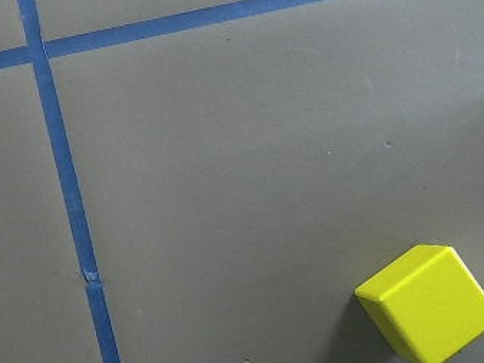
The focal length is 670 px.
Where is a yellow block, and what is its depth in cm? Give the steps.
Location: (424, 300)
Endpoints: (395, 260), (459, 349)
Apparent span = sqrt((459 - 395)^2 + (349 - 260)^2) = 110 px
True span: about 6.2 cm
Distance = focal length * true span / apparent span = 670 * 6.2 / 110 = 37.8 cm
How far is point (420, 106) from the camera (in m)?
0.398
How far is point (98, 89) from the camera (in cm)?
38.5
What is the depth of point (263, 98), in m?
0.392
